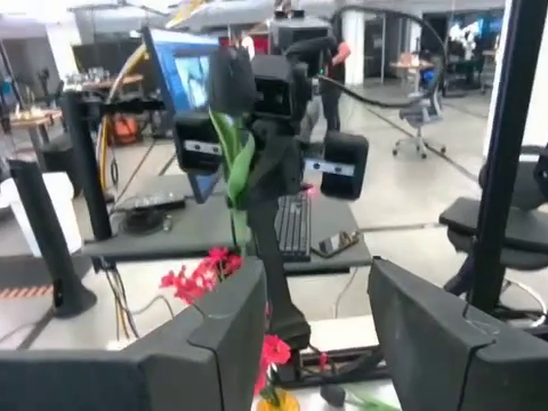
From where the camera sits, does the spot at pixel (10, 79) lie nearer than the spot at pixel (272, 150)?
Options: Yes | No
No
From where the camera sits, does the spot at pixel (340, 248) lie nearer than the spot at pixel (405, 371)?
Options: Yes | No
No
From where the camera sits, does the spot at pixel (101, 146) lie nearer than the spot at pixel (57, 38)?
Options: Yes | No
Yes
